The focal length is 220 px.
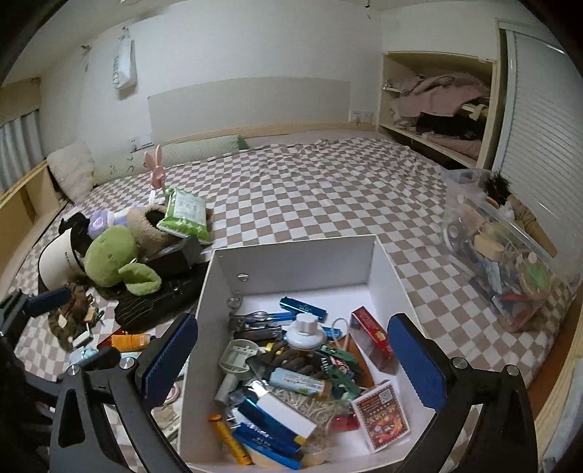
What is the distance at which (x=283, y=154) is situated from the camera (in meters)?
0.98

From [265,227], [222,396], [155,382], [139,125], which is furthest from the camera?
[139,125]

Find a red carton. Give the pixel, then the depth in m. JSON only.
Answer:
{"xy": [370, 333], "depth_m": 0.279}

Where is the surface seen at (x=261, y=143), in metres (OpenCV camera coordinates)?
(-0.176, -0.585, 1.124)

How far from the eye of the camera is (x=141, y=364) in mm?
64

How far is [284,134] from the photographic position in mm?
1197

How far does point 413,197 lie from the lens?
2.228 feet

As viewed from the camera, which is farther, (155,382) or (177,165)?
(177,165)

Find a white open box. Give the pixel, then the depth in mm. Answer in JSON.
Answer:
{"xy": [299, 263], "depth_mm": 371}

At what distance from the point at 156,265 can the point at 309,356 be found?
33.2cm

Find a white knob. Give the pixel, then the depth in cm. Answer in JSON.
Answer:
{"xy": [306, 329], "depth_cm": 27.9}

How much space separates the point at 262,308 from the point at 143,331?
0.24 m

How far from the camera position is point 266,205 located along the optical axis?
0.65m

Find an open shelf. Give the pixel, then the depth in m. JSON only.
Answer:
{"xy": [453, 154], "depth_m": 0.829}

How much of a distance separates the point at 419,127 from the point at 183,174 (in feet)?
4.22

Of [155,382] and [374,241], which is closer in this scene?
[155,382]

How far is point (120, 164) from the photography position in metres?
0.89

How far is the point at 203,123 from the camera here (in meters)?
1.02

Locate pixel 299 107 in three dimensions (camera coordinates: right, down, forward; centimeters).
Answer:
(3.2, -82.8, 111.0)

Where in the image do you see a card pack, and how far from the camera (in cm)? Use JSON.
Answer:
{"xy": [383, 415], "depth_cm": 20.4}

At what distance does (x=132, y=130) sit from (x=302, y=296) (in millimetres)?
1295

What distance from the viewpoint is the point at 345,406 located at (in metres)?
0.22
